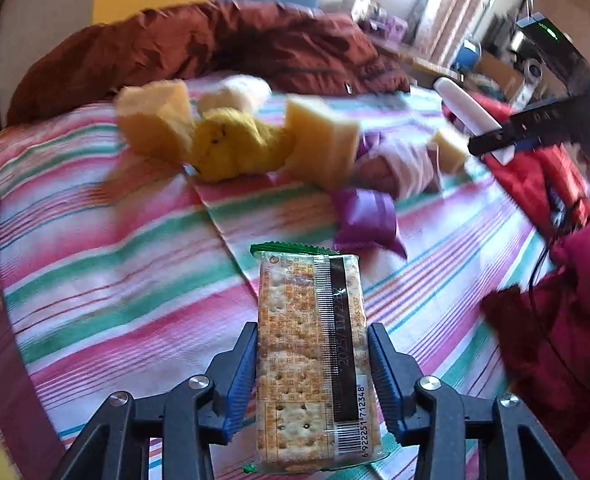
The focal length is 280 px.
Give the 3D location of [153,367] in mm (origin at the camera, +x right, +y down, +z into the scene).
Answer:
(-74, 64, 120)

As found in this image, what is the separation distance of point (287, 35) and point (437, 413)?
1.475 feet

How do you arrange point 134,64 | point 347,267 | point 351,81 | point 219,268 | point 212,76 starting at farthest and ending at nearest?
point 351,81
point 212,76
point 134,64
point 219,268
point 347,267

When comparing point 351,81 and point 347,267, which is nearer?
point 347,267

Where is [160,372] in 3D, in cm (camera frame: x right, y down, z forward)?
(-7.0, 6.6, 11.9)

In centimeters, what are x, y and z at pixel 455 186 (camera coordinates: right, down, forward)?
(20.0, -7.0, 30.5)

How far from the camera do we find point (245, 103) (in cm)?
24.3

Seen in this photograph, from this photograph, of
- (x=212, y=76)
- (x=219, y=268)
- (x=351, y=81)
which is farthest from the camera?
(x=351, y=81)

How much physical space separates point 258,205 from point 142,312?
0.358ft

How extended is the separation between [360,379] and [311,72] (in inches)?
15.16

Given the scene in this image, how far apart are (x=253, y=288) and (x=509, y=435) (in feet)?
0.47

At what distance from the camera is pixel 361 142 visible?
23.0 centimetres

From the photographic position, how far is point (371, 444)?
81 mm

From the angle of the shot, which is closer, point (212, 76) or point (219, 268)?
point (219, 268)

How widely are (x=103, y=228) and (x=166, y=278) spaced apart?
0.07 m

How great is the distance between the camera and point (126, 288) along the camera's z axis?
0.467 ft

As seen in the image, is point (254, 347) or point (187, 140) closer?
point (254, 347)

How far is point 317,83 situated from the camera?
1.160 feet

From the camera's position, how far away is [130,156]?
21.0 centimetres

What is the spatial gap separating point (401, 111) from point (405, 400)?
46.6cm

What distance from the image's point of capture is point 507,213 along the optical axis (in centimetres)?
30.6

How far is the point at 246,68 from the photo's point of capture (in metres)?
0.36

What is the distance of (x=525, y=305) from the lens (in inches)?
7.04
